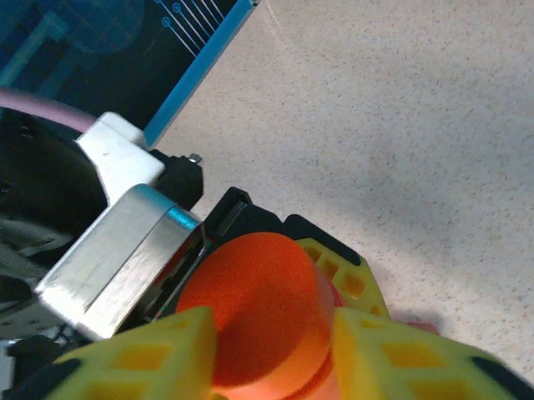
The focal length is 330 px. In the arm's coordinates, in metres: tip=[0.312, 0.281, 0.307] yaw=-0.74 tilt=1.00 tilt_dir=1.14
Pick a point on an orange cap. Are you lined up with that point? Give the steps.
Orange cap: pixel (269, 297)
Where the gripper would land if lowered vertically: (273, 324)
Offset right in the image ≈ 0.000 m
Offset up in the image ≈ 0.007 m
Image right, in the arm's axes = (cos(yaw), sin(yaw)) = (cos(-0.74), sin(-0.74)) = (0.738, -0.674)
Image up, in the arm's axes = (-sin(yaw), cos(yaw)) = (0.674, 0.738)
Move = offset right * image right + offset up * image up = 0.000 * (0.738, -0.674) + 0.007 * (0.674, 0.738) = (0.005, 0.005) m
New position = tip + move = (0.312, 0.281) + (0.005, 0.005) = (0.317, 0.286) m
Length of the move = sqrt(0.005^2 + 0.005^2) = 0.007 m
Lined up (within 0.02 m)? 0.007 < 0.02, so yes
